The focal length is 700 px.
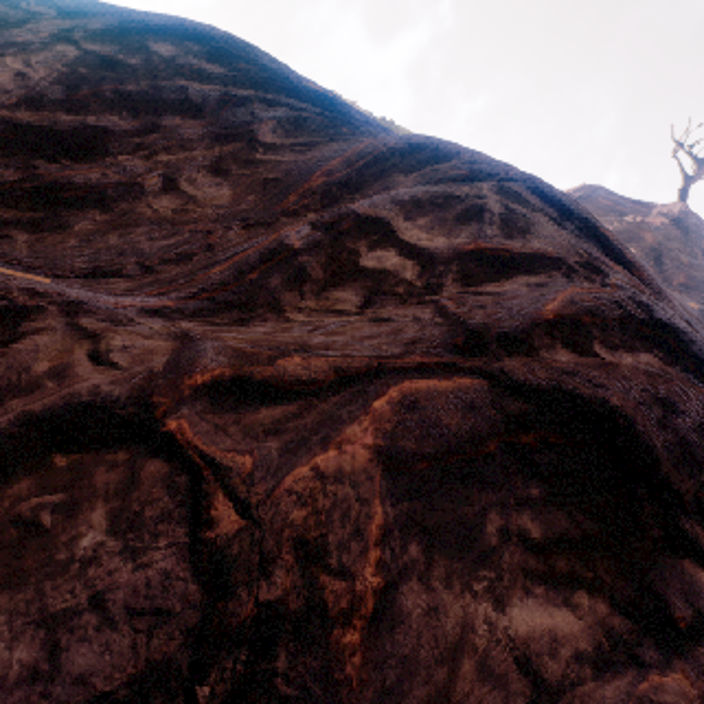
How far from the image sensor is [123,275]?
2391 millimetres

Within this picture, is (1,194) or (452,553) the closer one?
(452,553)

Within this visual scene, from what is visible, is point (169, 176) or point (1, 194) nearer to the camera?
point (1, 194)

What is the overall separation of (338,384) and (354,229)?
3.56 ft

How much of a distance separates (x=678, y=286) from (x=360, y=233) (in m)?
23.8

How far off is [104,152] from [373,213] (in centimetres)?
177

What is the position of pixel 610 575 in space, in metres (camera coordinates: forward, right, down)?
(1.25, 0.41, 0.36)

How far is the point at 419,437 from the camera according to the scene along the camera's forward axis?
1315 millimetres

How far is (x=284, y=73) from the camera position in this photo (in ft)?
16.5

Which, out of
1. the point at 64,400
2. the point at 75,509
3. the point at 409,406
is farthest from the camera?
the point at 409,406

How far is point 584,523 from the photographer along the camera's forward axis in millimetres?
1306

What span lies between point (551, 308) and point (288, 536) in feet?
3.51

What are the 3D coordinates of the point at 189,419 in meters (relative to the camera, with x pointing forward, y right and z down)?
(1.21, -0.29, 0.12)

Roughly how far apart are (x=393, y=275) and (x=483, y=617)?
1.20 meters

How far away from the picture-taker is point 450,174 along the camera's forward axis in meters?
3.29

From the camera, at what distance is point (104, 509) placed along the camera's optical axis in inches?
41.5

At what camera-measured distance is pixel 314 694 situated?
0.97 metres

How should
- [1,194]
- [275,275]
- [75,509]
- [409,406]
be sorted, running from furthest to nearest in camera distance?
[1,194], [275,275], [409,406], [75,509]

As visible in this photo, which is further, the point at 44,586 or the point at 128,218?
the point at 128,218

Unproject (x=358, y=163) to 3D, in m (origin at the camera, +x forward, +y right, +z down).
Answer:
(3.41, 0.02, -0.93)

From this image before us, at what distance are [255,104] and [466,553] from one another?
3.71 meters

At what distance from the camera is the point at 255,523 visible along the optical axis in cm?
111

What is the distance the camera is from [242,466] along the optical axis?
1168 millimetres
